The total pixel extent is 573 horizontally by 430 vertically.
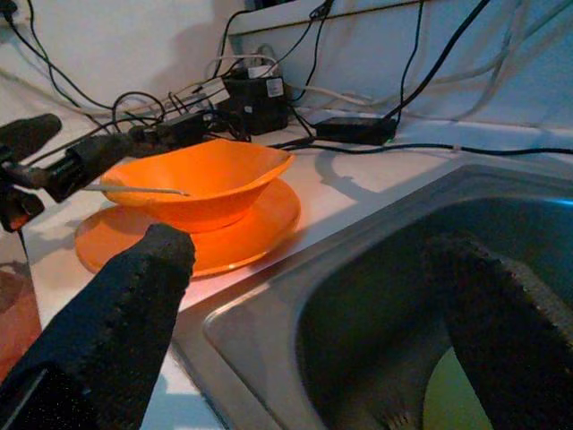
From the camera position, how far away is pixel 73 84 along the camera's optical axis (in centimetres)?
71.6

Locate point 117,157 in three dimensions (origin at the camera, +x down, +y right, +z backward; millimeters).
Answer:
(-45, -145, -301)

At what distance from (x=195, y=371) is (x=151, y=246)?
0.162m

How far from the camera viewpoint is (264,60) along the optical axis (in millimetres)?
803

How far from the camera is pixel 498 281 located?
74 millimetres

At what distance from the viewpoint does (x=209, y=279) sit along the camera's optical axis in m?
0.301

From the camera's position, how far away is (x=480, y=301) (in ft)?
0.257

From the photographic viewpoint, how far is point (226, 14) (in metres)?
0.860

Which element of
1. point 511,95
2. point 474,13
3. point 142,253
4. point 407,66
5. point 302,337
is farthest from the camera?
point 407,66

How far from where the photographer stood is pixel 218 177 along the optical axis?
17.85 inches

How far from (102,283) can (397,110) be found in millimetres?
502

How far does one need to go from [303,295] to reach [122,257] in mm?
212

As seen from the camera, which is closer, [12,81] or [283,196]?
[283,196]

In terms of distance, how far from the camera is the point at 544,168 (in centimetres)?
42.3

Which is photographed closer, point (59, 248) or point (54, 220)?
point (59, 248)

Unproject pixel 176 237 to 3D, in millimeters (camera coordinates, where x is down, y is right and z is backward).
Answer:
(7, -28, -91)

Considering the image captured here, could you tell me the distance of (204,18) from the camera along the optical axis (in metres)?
0.835

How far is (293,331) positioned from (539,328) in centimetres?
19.2

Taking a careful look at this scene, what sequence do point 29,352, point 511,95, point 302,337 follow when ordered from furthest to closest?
point 511,95, point 302,337, point 29,352

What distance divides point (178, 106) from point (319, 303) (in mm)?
708

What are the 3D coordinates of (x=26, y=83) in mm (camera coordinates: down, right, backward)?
(-243, -501, -677)
